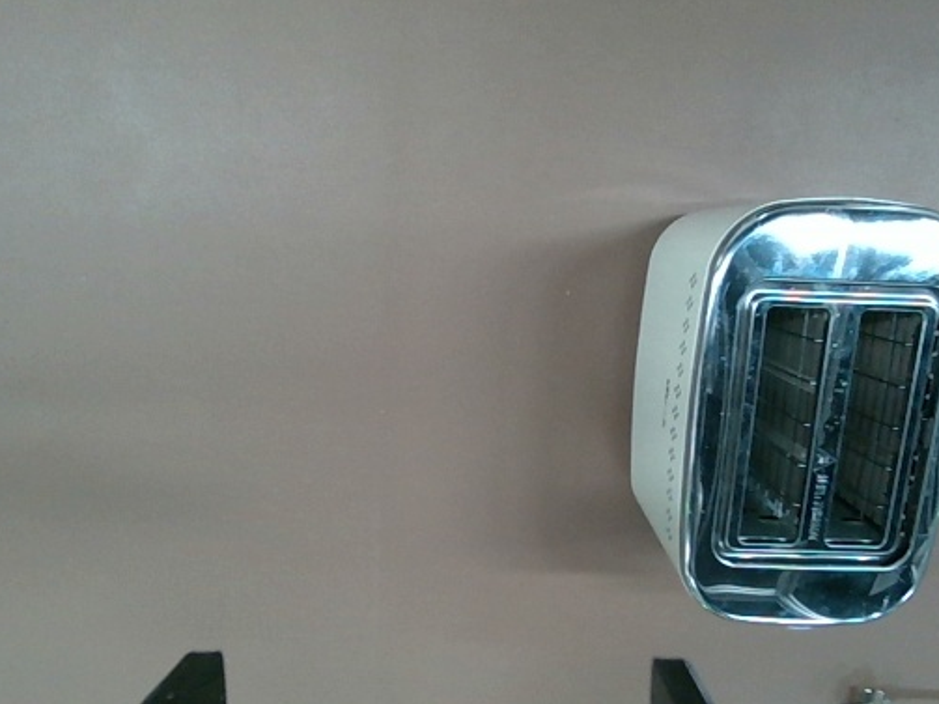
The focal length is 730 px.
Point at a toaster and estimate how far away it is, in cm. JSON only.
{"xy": [805, 346], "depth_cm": 40.7}
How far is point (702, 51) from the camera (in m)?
0.524
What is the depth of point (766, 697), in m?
0.650
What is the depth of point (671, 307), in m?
0.465
